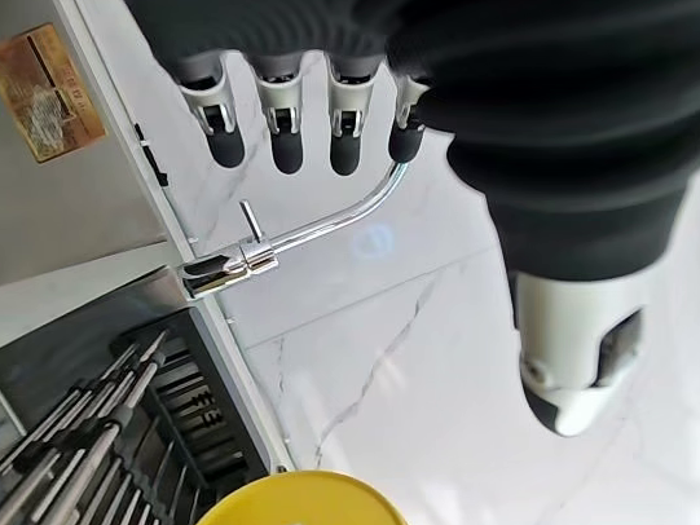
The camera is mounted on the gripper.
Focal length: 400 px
Which one's further back, the surface at (370, 366) or the surface at (14, 296)? Answer in a sentence. The surface at (370, 366) is the farther one.
Which one's further back, the surface at (31, 172) or the surface at (331, 353)? Answer in a sentence. The surface at (331, 353) is the farther one.
Which one's further back, the surface at (537, 267) or the surface at (485, 261)? Answer in a sentence. The surface at (485, 261) is the farther one.
From this vantage point, how far off is the surface at (440, 514) in cm? Answer in a sentence. Its depth is about 62.0 cm.
